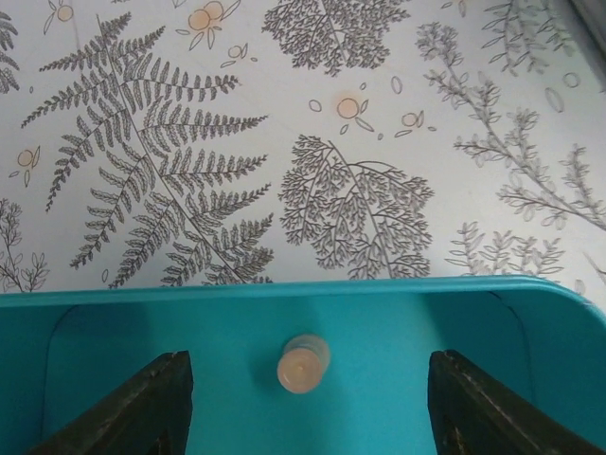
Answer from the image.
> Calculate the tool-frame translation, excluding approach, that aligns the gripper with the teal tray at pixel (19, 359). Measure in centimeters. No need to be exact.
Left 10 cm, down 3 cm.
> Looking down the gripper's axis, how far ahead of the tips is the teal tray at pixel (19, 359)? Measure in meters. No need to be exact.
Around 0.04 m.
